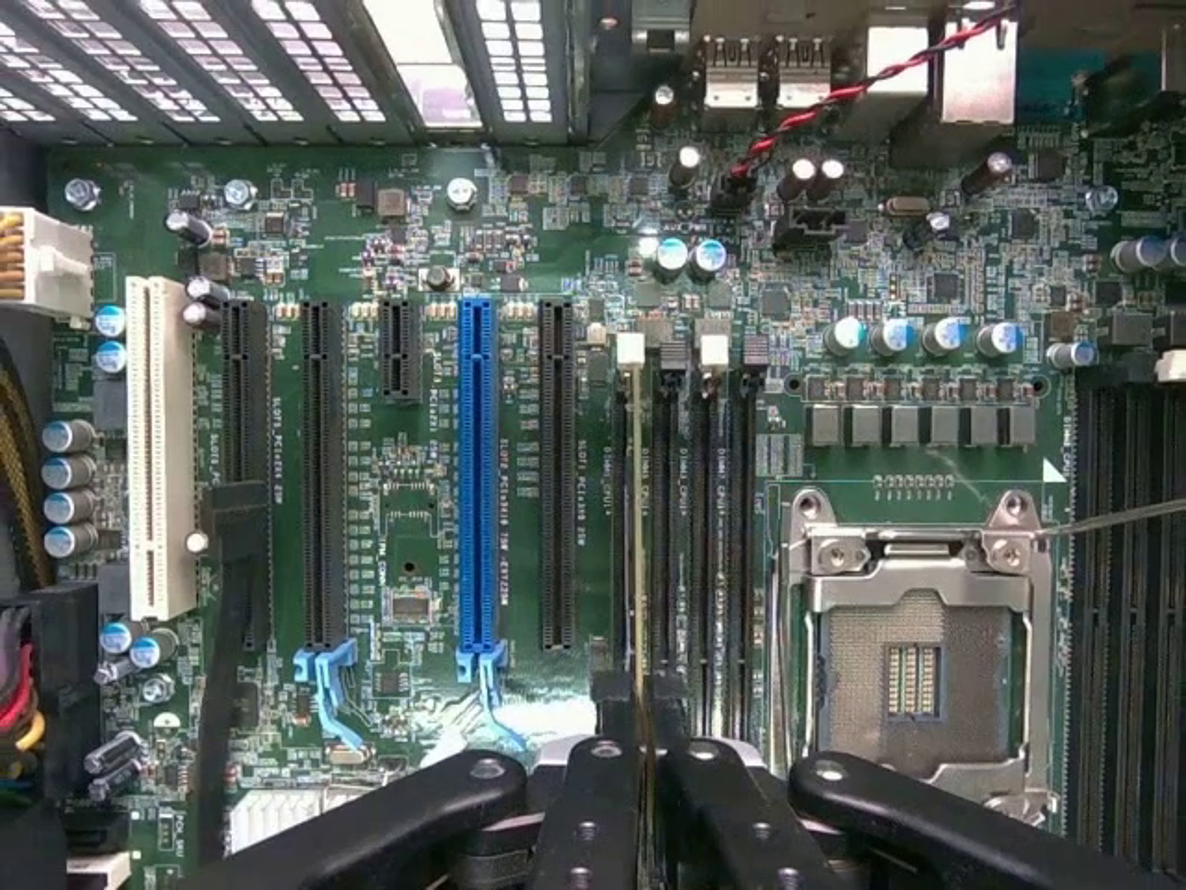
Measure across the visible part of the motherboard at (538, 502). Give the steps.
Actual span ≈ 26.6 cm
Edge pixels: (89, 519), (1072, 482)
Span in pixels = √((1072 − 89)² + (519 − 482)²) = 984 px
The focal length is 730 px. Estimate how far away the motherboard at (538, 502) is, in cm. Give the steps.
Depth = focal length × actual span / span in pixels = 730 × 26.6 / 984 = 19.7 cm
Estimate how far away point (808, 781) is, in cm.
9.8
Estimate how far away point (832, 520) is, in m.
0.195
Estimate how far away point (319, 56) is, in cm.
14.9
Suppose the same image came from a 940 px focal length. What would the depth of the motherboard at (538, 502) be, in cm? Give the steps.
Depth = focal length × actual span / span in pixels = 940 × 26.6 / 984 = 25.4 cm
